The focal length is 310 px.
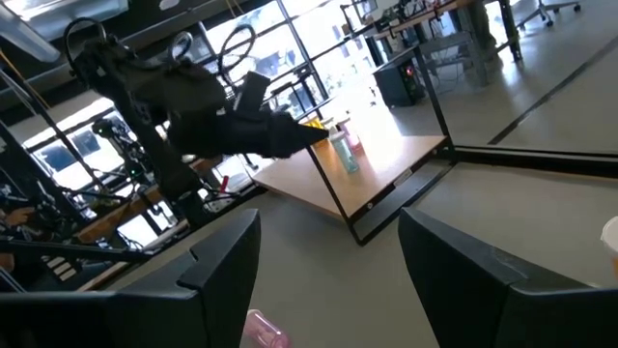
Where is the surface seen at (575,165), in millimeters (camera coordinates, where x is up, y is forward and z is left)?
(9, 338, -289)

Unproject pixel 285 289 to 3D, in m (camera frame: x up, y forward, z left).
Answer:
(-0.148, 0.405, 0.031)

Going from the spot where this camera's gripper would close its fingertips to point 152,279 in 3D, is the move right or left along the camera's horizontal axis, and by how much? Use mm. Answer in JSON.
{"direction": "left", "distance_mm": 41}

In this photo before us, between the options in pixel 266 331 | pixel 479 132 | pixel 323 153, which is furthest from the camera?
pixel 479 132

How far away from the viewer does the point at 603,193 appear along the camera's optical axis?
298mm

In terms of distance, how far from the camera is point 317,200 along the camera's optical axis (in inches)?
19.06

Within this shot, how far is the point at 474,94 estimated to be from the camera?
114.14 inches

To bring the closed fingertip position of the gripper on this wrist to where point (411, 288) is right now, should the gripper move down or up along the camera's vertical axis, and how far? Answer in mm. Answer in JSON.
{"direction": "down", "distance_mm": 93}

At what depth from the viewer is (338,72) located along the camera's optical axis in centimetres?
339.1

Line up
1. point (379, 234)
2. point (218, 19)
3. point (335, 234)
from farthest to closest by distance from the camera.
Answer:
1. point (218, 19)
2. point (335, 234)
3. point (379, 234)

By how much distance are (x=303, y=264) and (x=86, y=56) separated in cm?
47.3

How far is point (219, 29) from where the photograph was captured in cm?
314.6

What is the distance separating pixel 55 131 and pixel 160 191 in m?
2.544

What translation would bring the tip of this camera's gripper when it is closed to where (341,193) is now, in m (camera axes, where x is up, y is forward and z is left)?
(-0.010, 0.351, -0.036)

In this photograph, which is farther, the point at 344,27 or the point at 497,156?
the point at 344,27

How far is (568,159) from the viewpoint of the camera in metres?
0.342

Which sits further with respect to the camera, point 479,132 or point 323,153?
point 479,132

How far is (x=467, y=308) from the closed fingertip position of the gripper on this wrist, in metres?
0.047

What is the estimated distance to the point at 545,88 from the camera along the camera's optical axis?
92.37 inches

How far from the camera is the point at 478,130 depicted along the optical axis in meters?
2.277

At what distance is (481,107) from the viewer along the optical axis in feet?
8.500

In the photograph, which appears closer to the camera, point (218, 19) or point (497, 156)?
point (497, 156)

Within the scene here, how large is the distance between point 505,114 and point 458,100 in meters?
0.750

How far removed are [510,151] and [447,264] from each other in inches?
15.79

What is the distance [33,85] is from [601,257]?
130.83 inches

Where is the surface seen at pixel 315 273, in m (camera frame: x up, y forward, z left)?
(-0.126, 0.403, -0.007)

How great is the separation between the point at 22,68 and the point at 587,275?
334.3 cm
